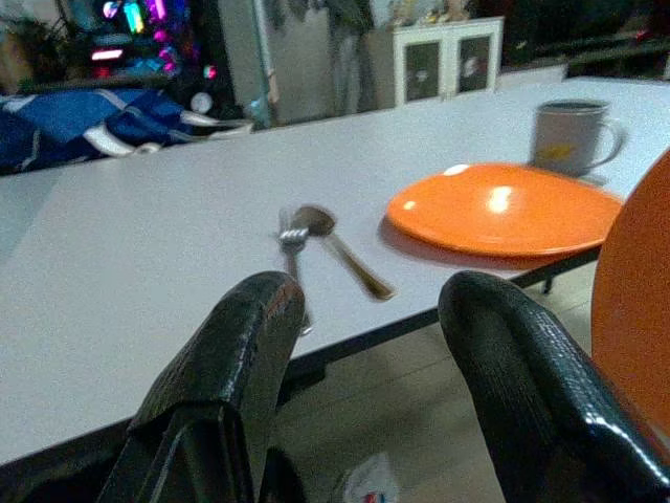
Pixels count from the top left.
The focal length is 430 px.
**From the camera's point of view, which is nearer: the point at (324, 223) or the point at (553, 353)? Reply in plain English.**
The point at (553, 353) is in front.

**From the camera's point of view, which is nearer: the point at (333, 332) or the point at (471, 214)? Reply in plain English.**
The point at (333, 332) is in front.

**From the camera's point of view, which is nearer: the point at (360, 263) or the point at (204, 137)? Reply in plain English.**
The point at (360, 263) is in front.

